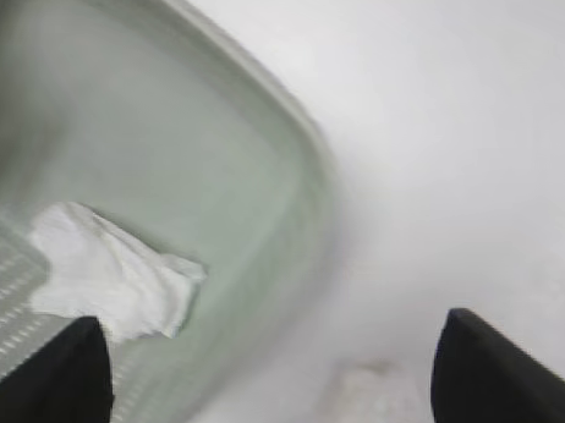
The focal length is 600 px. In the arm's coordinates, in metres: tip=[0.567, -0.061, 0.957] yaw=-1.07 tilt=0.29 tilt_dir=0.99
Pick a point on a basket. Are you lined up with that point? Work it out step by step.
Basket: at (291, 175)
Spot straight below the gripper: (317, 231)
Error right in the image ≈ -0.013 m
Error up in the image ≈ 0.026 m
Image right, in the arm's axes = (cos(yaw), sin(yaw)) = (cos(-1.07), sin(-1.07)) = (0.480, -0.877)
Image up, in the arm's axes = (-sin(yaw), cos(yaw)) = (0.877, 0.480)
Move = error right × image right + error up × image up = -0.013 × (0.480, -0.877) + 0.026 × (0.877, 0.480) = (0.017, 0.024) m
New position = tip + move = (0.567, -0.061) + (0.017, 0.024) = (0.584, -0.037) m
Distance to move = √(0.017² + 0.024²) = 0.029 m
Lined up (within 0.02 m)? 0.029 ≥ 0.02, so no
